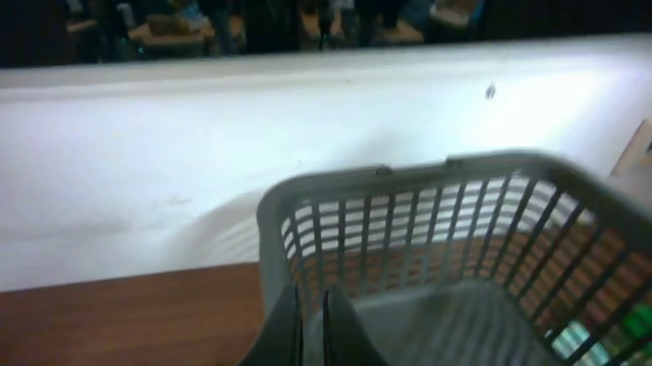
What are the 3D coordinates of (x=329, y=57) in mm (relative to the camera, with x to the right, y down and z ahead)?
(4, -193, 504)

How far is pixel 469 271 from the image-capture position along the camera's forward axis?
0.59 m

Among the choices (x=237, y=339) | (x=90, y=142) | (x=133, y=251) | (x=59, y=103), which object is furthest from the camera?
(x=133, y=251)

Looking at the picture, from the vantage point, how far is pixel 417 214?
497mm

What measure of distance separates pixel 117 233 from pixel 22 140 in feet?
0.65

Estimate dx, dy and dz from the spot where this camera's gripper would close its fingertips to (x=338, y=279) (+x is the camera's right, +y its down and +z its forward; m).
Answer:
(0.020, 0.118, 0.428)

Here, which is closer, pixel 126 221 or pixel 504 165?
pixel 504 165

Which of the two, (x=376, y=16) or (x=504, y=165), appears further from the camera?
(x=376, y=16)

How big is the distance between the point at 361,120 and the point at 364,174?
12.6 centimetres

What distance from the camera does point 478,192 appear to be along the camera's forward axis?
498mm

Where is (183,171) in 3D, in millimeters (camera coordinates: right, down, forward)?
(-231, -20, 534)

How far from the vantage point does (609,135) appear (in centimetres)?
63.2

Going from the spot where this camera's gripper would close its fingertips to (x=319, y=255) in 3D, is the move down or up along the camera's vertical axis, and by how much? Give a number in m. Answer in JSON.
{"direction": "down", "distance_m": 0.073}

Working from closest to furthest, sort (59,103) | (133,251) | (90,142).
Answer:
(59,103) < (90,142) < (133,251)

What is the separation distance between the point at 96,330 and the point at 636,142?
1.06 m

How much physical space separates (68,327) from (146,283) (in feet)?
0.42

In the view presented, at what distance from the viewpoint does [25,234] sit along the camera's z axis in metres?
0.55

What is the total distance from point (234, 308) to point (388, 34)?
1.755 ft

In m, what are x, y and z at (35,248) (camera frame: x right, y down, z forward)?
(-0.509, 0.114, 0.571)

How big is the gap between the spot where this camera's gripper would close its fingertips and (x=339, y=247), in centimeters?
39.8

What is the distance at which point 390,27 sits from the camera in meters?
0.52

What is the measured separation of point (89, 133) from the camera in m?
0.47

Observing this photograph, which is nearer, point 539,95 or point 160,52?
point 160,52

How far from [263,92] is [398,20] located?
243 mm

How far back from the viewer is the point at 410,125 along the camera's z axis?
55.5 centimetres

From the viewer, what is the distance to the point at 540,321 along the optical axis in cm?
50.8

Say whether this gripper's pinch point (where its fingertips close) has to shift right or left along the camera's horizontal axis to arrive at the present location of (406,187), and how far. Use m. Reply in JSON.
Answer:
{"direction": "right", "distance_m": 0.112}
